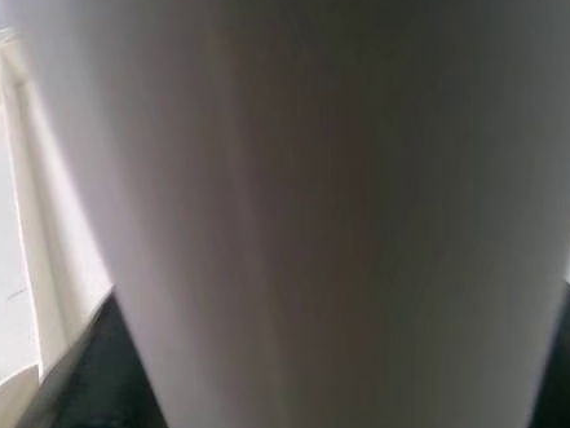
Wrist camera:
Find the distance between pixel (144,265) and the camera. I need it in mm. Answer in JSON.
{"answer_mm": 59}

Find the distance between the leg at pixel (341,167) and the camera. I need it in mm. Answer in JSON.
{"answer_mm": 47}

Find the distance between pixel (89,345) and the camera. I need it in mm. Answer in JSON.
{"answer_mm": 68}

Find the distance between pixel (372,192) and the camera. I need it in mm. Answer in JSON.
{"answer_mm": 48}

